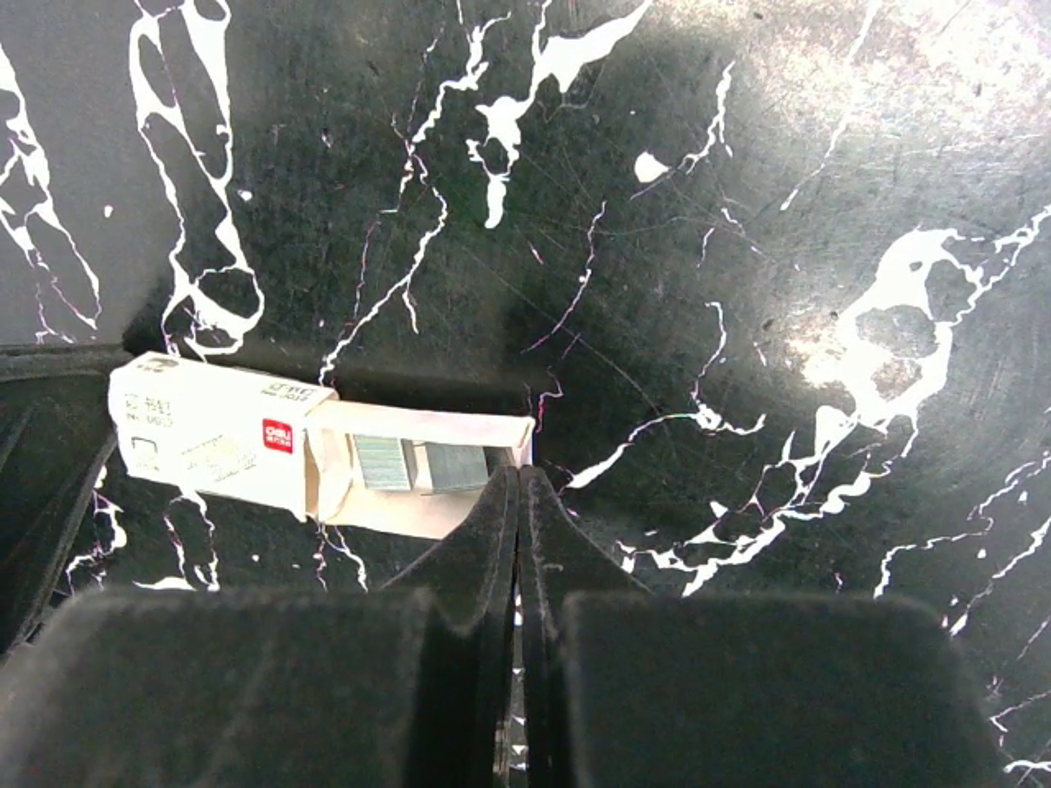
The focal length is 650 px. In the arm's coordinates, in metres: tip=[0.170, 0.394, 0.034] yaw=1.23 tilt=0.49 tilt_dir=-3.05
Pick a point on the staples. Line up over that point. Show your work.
Staples: pixel (422, 465)
Spot straight below the gripper: (534, 452)
Error right in the picture ~ -0.025 m
Error up in the picture ~ 0.000 m
Picture right, in the arm's axes = (cos(yaw), sin(yaw)) = (cos(1.23), sin(1.23)) = (0.334, 0.942)
Picture up, in the arm's axes = (-sin(yaw), cos(yaw)) = (-0.942, 0.334)
Move = error right * picture right + error up * picture up = -0.025 * (0.334, 0.942) + 0.000 * (-0.942, 0.334) = (-0.008, -0.024) m
Goal = tip + move = (0.170, 0.394) + (-0.008, -0.024) = (0.162, 0.370) m
Length of the move = sqrt((-0.008)**2 + (-0.024)**2) = 0.025 m
Lined up to begin with (within 0.02 m)? 0.025 >= 0.02, so no
